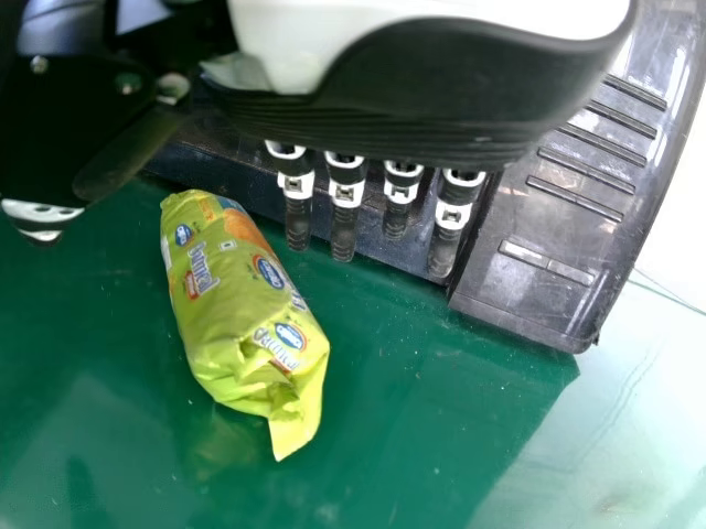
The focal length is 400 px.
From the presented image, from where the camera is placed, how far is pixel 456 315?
0.267 metres

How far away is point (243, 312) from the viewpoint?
0.411 ft

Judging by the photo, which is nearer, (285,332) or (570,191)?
(285,332)

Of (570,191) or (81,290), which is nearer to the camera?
(81,290)

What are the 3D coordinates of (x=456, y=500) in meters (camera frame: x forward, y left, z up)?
(0.130, -0.033, -0.099)

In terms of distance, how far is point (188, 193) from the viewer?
0.208 metres

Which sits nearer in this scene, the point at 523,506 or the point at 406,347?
the point at 523,506

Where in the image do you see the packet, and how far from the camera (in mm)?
[237, 310], 127 mm

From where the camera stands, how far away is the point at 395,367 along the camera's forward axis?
0.197 m

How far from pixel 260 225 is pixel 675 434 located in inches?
12.96

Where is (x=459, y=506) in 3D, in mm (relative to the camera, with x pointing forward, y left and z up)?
(128, -34, -100)

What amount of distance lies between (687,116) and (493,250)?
147mm

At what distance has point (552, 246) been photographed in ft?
0.735

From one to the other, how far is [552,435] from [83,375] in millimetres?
214

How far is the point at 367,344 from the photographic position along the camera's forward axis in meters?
0.208

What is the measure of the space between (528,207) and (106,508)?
24.0 centimetres

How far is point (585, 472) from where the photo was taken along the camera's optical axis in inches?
6.10

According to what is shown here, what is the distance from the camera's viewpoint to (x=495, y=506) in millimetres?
130
